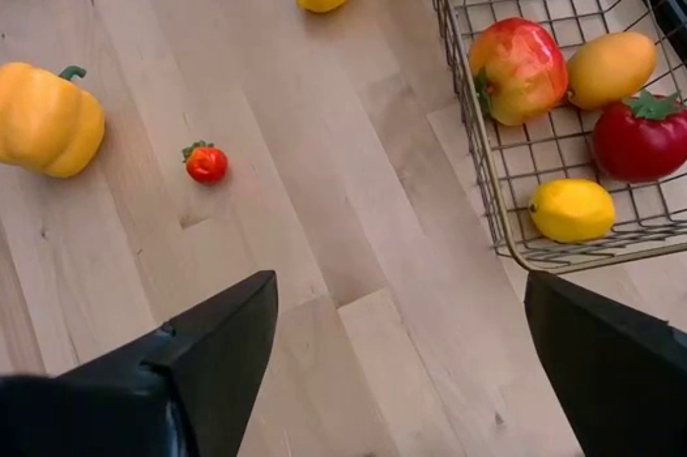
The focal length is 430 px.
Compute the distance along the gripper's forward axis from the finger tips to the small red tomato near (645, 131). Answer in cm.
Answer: 22.3
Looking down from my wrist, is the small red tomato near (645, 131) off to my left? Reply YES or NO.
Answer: NO
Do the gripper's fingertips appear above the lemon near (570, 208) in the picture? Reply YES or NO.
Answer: NO
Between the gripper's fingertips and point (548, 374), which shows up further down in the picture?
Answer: point (548, 374)
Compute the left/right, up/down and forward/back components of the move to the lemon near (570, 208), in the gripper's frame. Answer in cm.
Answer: right 14.4; down 4.8; forward 20.9
